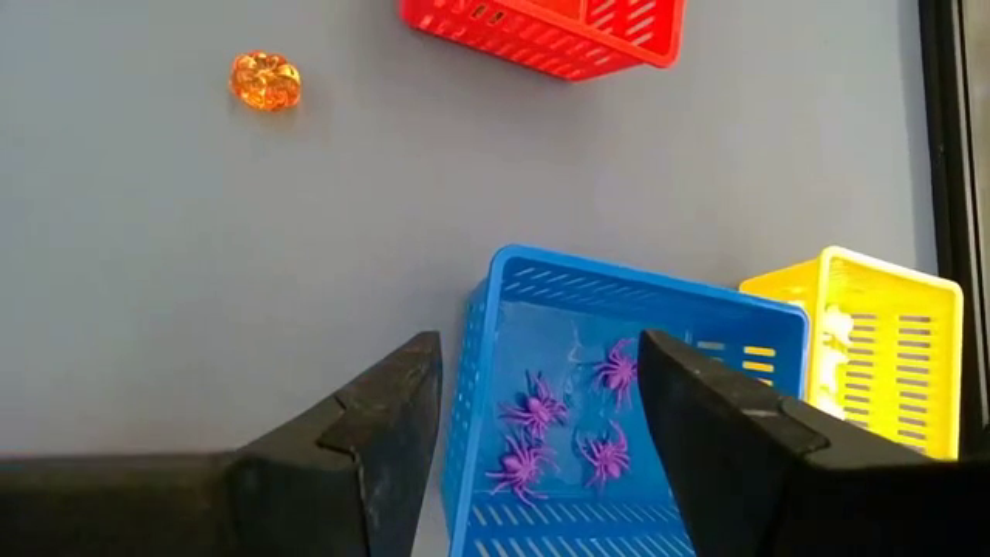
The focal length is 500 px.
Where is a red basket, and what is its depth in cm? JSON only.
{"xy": [545, 31], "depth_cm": 19.1}
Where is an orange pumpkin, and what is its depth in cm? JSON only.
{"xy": [265, 81], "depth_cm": 18.0}
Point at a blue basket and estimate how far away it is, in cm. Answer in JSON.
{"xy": [628, 302], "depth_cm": 21.6}
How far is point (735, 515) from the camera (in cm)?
7.2
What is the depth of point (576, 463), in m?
0.232
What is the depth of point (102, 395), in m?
0.167
